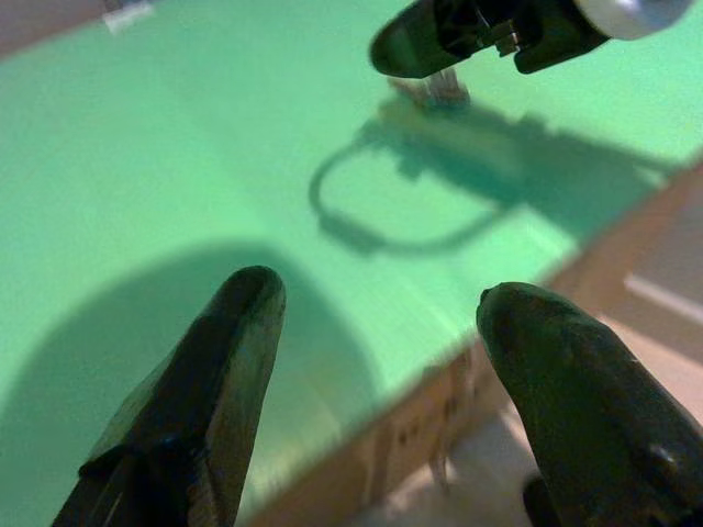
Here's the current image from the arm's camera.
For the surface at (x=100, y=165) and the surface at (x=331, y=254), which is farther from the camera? The surface at (x=100, y=165).
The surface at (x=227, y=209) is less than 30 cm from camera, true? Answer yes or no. Yes.
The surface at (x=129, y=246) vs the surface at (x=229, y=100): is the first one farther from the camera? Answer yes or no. No.
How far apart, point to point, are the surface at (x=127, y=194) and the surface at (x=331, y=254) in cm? 14.0 cm.
